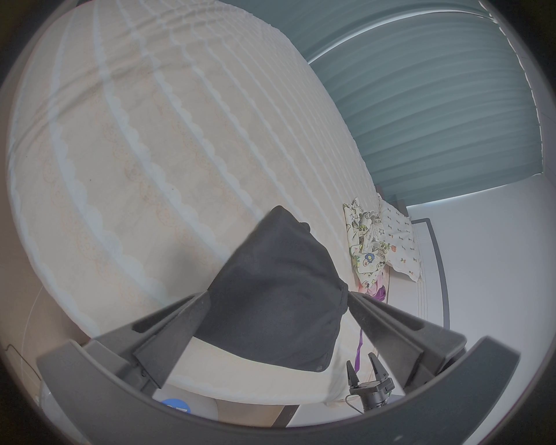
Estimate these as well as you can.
The distance from the camera to the spot at [295, 201] is 28.8 centimeters.
The spot at [215, 233] is at a depth of 16.6 centimeters.
The image puts the spot at [371, 270] at a depth of 42.8 centimeters.
In the real scene, the spot at [350, 215] and the spot at [295, 201] are separated by 27.8 centimeters, point to point.
Of the spot at [344, 148] and the spot at [201, 108], the one nearer the lens is the spot at [201, 108].
The estimated depth of the spot at [203, 329] from the camera is 12.4 centimeters.
Going straight from the spot at [201, 108] to the spot at [215, 233] covers 18.3 centimeters.
Relative to the camera, the spot at [350, 215] sits at a depth of 47.1 centimeters.
